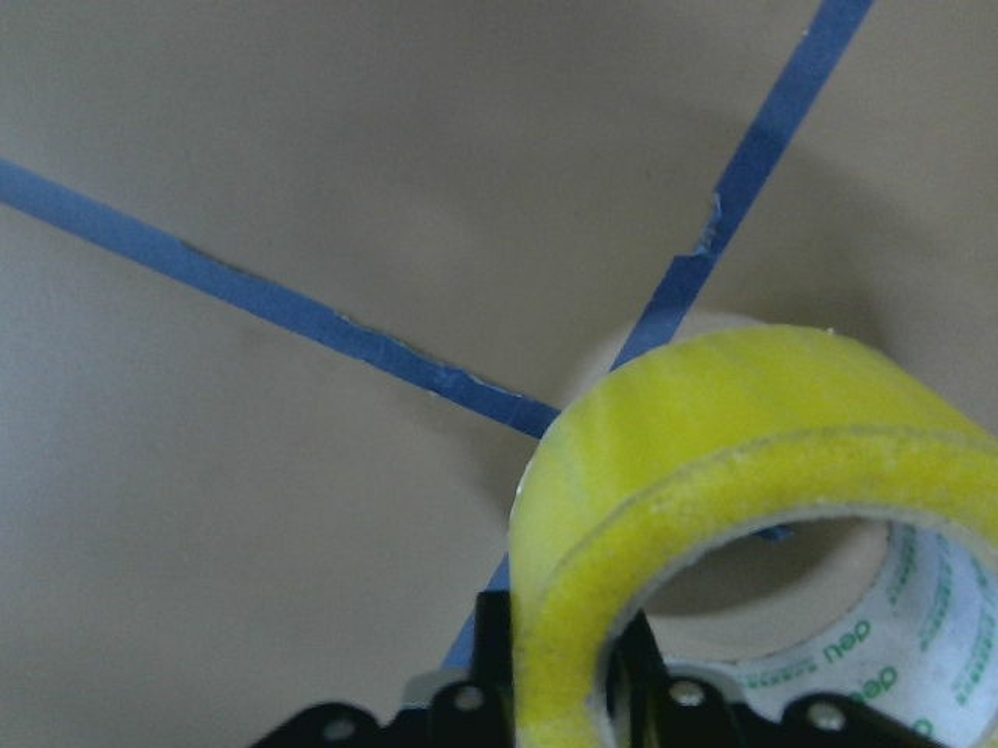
Prompt: What do the fingertips have to move, sideways, up/down and forward/back, to reach the tape at x=725, y=435? Report lengths in mm.
Response: Right: 25mm, up: 52mm, back: 35mm

